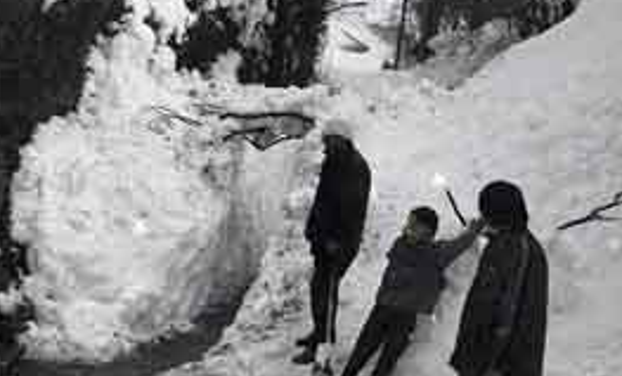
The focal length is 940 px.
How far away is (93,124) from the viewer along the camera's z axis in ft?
39.3

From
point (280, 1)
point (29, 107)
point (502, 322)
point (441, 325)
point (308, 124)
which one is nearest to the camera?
point (502, 322)

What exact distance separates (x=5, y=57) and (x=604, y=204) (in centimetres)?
604

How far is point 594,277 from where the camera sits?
695 cm

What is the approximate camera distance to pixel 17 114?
1034cm

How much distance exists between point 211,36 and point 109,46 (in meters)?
3.98

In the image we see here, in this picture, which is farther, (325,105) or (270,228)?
(325,105)

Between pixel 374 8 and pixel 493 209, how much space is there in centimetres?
5280

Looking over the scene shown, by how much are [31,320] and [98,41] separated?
481 centimetres

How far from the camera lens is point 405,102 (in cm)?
1242

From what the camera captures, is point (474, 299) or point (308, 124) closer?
point (474, 299)

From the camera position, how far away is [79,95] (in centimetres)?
1213

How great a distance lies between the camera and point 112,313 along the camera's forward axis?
9.35 metres

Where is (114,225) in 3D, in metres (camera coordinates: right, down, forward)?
(-2.16, 0.43, 10.58)

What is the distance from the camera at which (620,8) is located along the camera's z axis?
11.7 meters

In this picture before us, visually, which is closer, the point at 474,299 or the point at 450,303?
the point at 474,299

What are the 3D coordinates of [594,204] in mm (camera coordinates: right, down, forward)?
(2398, 140, 7825)

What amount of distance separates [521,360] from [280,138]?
27.1 feet

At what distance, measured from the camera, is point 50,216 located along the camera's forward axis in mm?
10102

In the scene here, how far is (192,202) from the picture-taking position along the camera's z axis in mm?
11617

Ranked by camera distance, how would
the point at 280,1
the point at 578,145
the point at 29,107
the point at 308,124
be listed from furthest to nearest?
1. the point at 280,1
2. the point at 308,124
3. the point at 29,107
4. the point at 578,145

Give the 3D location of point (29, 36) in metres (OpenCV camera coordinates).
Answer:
(-2.95, -1.58, 10.28)

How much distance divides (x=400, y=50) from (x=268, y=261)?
2707 centimetres
